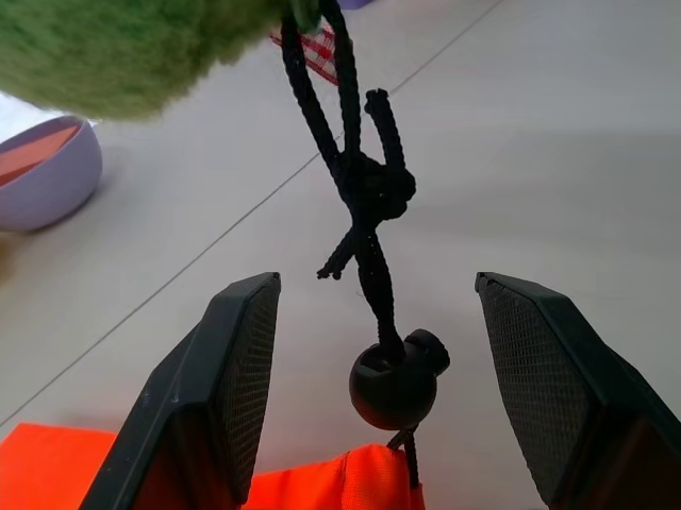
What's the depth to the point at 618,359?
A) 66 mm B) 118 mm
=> A) 66 mm
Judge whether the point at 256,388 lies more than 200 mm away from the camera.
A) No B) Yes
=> A) No
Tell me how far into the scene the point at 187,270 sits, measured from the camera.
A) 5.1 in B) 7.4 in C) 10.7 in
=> C) 10.7 in
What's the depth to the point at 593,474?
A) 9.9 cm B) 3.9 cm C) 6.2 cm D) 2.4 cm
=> C) 6.2 cm
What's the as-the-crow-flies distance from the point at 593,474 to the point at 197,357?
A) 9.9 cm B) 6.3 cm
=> B) 6.3 cm
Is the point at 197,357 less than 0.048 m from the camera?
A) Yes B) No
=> B) No
